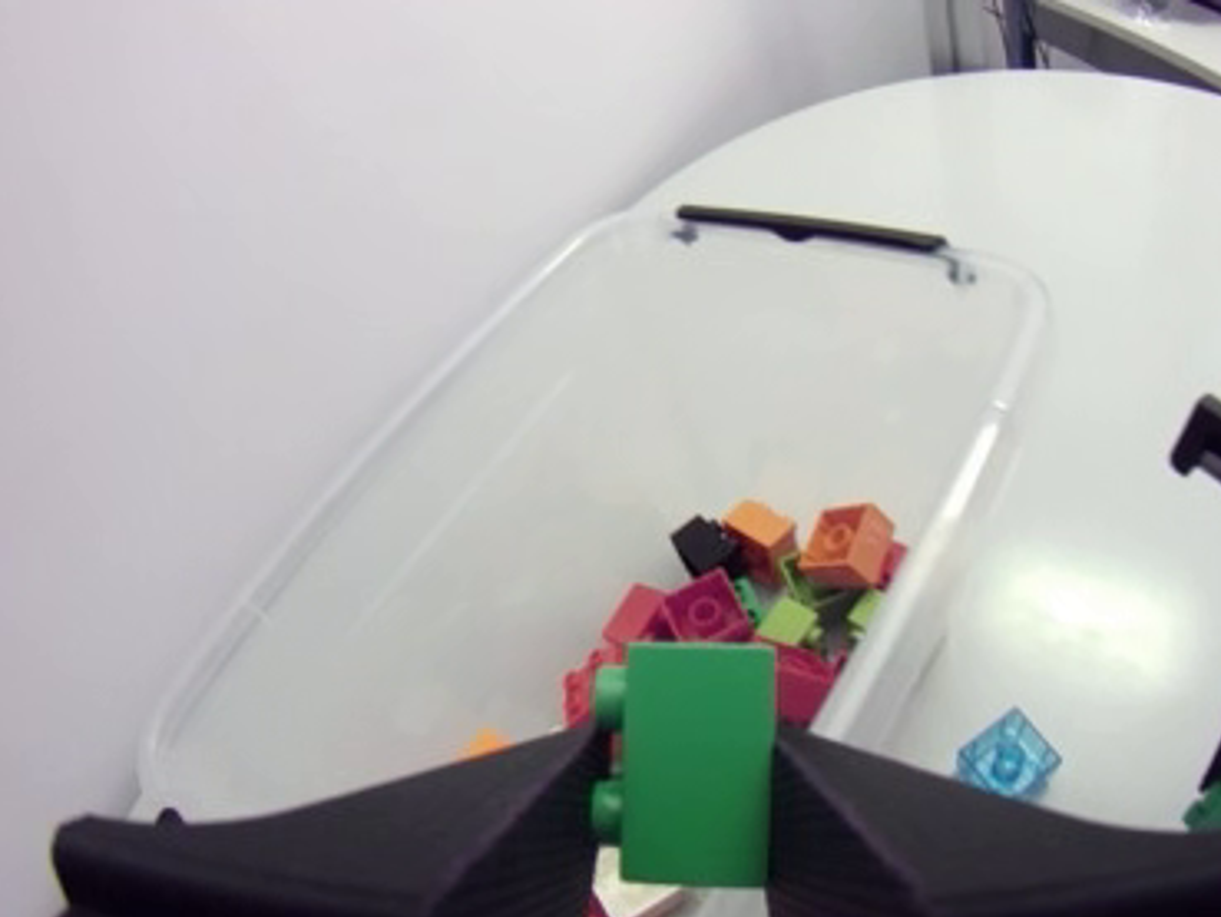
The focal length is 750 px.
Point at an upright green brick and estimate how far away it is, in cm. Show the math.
Location: (696, 766)
Opposite edges: (680, 885), (686, 643)
Span in the image = √((686 - 680)² + (885 - 643)²) = 242 px
Real span ≈ 3.3 cm
Distance from the camera = focal length × real span / span in the image = 750 × 3.3 / 242 = 10.2 cm
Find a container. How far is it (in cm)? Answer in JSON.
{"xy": [643, 395], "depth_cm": 32.9}
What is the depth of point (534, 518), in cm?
29.9
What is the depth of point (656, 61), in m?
0.65
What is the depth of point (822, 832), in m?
0.07
